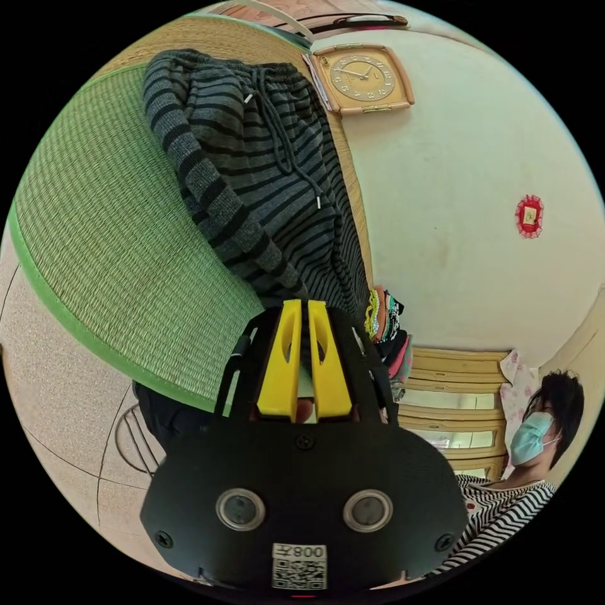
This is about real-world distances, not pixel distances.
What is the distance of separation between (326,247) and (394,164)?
685 mm

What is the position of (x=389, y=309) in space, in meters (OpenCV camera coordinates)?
(0.579, 0.003, 1.150)

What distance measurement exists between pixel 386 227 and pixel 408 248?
214 millimetres

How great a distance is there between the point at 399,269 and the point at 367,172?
689mm

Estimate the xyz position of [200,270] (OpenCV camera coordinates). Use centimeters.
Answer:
(-13.5, -4.9, 19.8)

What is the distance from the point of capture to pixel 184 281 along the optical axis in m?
0.183

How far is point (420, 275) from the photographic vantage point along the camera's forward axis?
1.103m

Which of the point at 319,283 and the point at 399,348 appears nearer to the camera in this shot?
the point at 319,283

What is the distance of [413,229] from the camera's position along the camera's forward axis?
858 mm

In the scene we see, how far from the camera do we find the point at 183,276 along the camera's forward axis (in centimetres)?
18.1

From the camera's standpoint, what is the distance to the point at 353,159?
665mm

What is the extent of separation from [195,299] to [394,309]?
1.231m

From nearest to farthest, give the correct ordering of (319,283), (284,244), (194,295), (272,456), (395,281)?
(272,456), (194,295), (284,244), (319,283), (395,281)

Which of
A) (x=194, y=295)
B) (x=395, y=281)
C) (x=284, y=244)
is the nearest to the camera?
(x=194, y=295)

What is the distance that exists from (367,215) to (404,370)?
4.113 ft

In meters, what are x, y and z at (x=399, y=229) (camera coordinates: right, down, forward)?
(0.553, -0.469, 0.894)

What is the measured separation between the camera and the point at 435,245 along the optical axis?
34.69 inches

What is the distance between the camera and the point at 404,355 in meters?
1.329

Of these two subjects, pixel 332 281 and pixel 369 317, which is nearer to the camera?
pixel 332 281

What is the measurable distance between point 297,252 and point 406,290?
120.9 centimetres

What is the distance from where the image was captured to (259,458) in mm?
42

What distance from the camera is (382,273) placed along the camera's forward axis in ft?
3.952

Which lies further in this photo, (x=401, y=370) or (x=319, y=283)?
(x=401, y=370)
